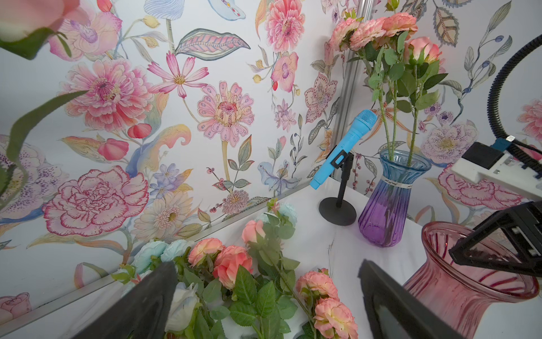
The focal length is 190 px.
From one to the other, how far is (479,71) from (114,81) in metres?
0.787

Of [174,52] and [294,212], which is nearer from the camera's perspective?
[174,52]

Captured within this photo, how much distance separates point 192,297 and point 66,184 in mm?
279

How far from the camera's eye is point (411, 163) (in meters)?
0.435

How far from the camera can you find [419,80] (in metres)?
0.441

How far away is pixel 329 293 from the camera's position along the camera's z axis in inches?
12.88

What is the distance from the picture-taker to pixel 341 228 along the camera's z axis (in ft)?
1.793

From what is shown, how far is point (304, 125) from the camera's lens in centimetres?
65.0

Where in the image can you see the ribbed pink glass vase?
[469,293]

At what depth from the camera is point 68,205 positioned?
1.096 feet

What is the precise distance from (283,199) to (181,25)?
1.652 ft

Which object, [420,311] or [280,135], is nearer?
[420,311]

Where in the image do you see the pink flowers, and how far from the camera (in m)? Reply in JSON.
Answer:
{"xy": [232, 264], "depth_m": 0.344}

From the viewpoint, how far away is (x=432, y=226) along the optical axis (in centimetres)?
25.8

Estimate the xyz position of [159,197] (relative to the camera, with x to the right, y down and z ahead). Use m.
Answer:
(-0.245, 0.068, 0.425)

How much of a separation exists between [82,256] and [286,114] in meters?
0.566

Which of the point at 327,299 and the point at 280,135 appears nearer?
the point at 327,299

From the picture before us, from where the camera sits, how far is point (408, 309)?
0.064m

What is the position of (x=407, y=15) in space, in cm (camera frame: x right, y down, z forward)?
(31.3, -31.5, 42.5)
